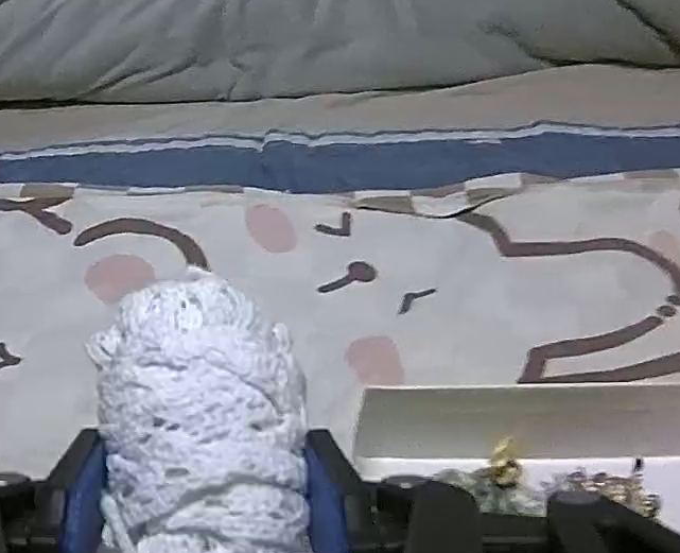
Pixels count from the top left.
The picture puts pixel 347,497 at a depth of 10 centimeters.
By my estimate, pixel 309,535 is 12 centimeters from the camera.
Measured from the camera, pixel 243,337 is 13 centimeters away.
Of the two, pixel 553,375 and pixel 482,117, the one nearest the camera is pixel 553,375.
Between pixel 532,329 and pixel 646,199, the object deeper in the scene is pixel 646,199.
